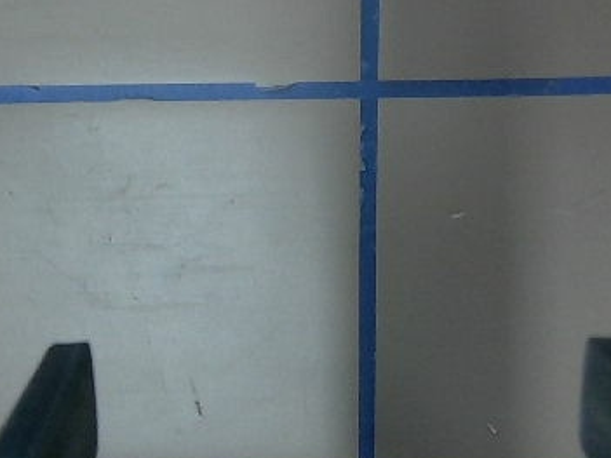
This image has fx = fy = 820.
The 3D distance between the surface at (556, 356) and the surface at (366, 316) comes to 11.5 centimetres.
As the crow flies, the surface at (458, 155) to the surface at (432, 33) is 7.0 centimetres.
The distance of the surface at (190, 143) from the surface at (493, 450) is about 26.0 centimetres.
The z-distance from the camera to the surface at (432, 33) is 44.3 centimetres.
In camera coordinates, the surface at (493, 450) has a depth of 51.0 centimetres.
The surface at (556, 356) appears at a camera distance of 49.4 centimetres.
